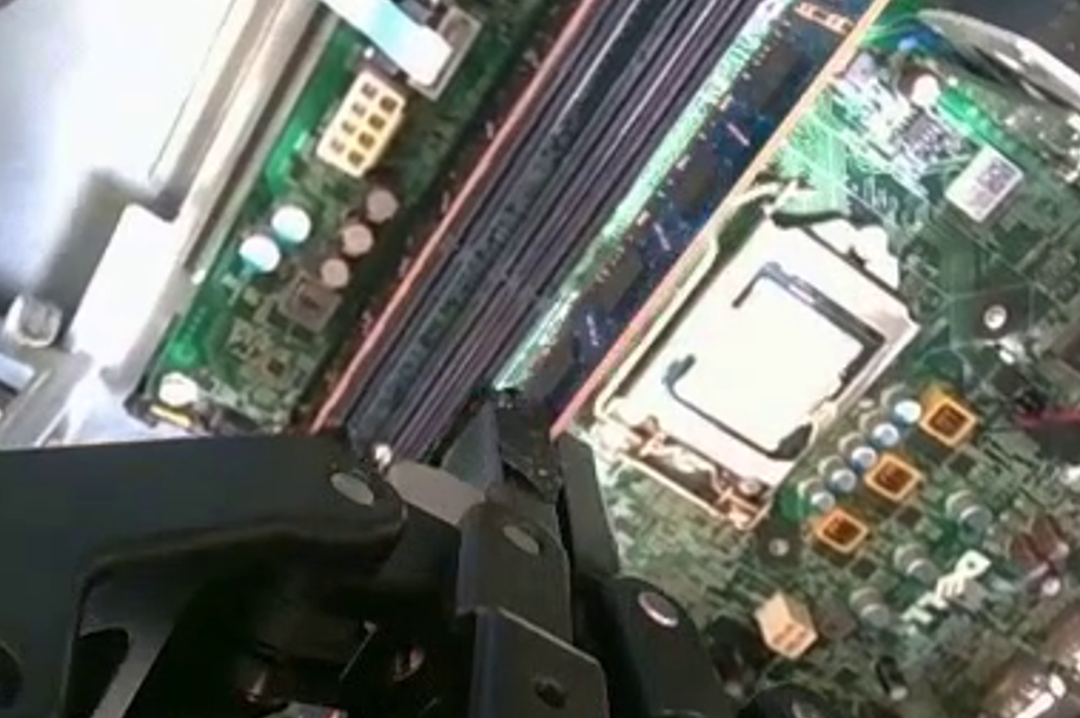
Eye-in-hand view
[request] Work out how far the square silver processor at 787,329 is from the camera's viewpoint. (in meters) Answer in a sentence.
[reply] The distance from the camera to the square silver processor at 787,329 is 0.254 meters.
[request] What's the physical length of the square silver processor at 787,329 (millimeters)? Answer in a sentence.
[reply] Along its longest axis, the square silver processor at 787,329 measures 66 millimeters.
